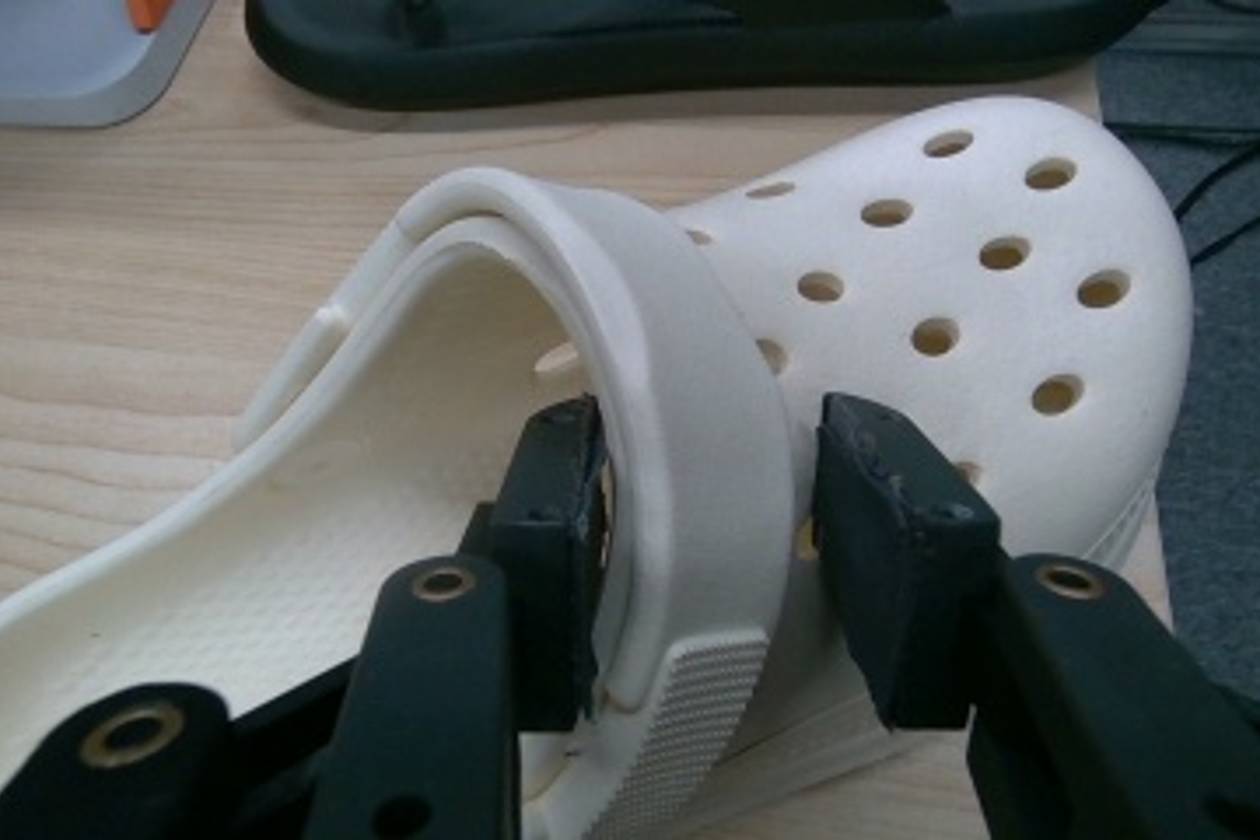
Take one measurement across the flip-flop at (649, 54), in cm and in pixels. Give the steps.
Physical size ≈ 25.4 cm
Edges: (260, 54), (1090, 54)
Size in the image = 1090 - 260 = 830 px
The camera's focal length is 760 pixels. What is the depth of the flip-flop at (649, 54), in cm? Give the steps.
Distance from the camera = focal length × physical size / size in the image = 760 × 25.4 / 830 = 23.3 cm
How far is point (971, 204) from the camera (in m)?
0.141
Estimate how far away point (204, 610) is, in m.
0.159
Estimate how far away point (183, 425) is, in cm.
20.2
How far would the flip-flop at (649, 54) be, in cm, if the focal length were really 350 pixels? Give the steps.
Distance from the camera = focal length × physical size / size in the image = 350 × 25.4 / 830 = 10.7 cm
